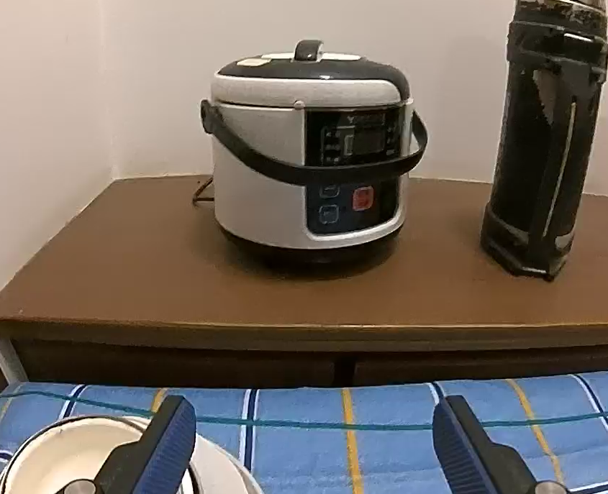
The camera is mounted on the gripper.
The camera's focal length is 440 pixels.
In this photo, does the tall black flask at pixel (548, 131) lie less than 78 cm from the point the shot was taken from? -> Yes.
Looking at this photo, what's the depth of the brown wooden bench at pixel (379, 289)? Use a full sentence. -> The z-distance from the camera to the brown wooden bench at pixel (379, 289) is 42.5 cm.
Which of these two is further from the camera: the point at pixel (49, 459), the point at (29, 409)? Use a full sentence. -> Out of the point at pixel (49, 459) and the point at (29, 409), the one further from the camera is the point at (29, 409).
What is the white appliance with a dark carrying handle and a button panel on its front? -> It looks like a rice cooker.
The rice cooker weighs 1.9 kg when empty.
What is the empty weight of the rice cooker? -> 1.9 kg
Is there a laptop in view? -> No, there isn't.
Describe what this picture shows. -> A white and black rice cooker and a tall black container stand on a brown wooden surface, with a blue striped cloth, white dishes and two dark gripper fingers in front.
